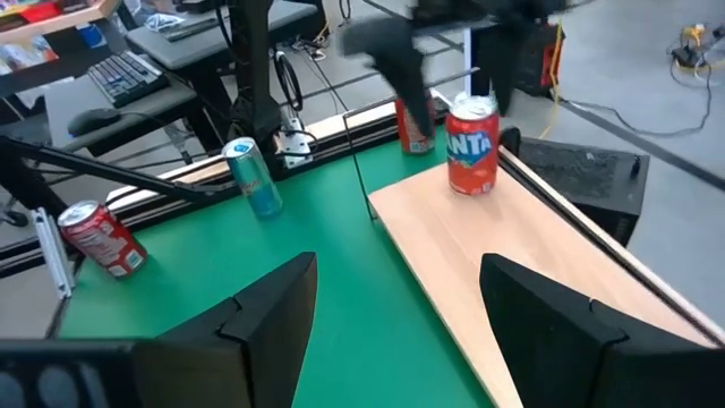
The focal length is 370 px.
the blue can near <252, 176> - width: 5.1 centimetres
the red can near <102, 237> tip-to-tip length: 13.1 centimetres
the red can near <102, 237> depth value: 53.8 centimetres
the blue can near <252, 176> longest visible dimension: 14.0 centimetres
